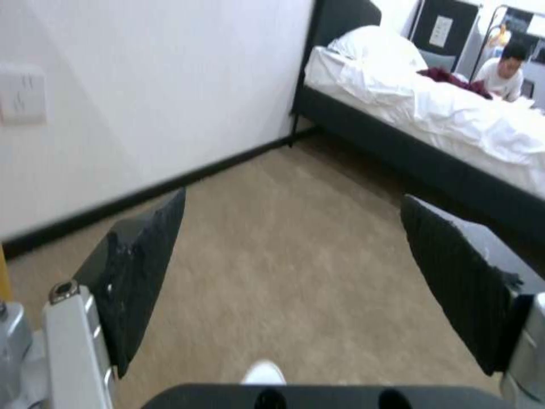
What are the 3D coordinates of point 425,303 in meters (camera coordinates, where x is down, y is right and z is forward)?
(0.280, 0.586, 1.054)

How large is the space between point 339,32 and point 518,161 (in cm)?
108.9

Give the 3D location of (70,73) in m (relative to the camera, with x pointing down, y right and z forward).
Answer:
(-0.256, -0.521, 0.713)

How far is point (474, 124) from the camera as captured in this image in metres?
1.25

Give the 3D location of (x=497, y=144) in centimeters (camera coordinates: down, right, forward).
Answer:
(-20.2, 99.9, 121.7)

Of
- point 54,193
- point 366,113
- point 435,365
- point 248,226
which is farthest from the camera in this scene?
point 366,113

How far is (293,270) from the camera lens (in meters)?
1.01

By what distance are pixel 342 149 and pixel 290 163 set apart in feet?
1.80

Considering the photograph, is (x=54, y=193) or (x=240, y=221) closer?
(x=54, y=193)

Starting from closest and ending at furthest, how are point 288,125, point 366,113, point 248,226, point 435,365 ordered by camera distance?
point 435,365 → point 248,226 → point 366,113 → point 288,125

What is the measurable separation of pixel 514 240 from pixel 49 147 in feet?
5.97

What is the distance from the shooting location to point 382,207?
58.84 inches

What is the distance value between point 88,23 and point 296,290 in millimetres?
830

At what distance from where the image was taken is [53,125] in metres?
0.72

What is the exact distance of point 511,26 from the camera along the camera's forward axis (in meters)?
3.21

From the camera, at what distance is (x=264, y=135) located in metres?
1.54

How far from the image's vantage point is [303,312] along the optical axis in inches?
35.24

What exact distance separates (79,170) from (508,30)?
14.324ft

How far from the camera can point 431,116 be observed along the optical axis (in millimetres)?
1329

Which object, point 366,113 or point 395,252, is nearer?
point 395,252

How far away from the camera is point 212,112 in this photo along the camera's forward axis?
3.865ft

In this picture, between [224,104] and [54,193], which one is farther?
[224,104]

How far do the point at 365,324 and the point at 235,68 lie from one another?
0.92 metres
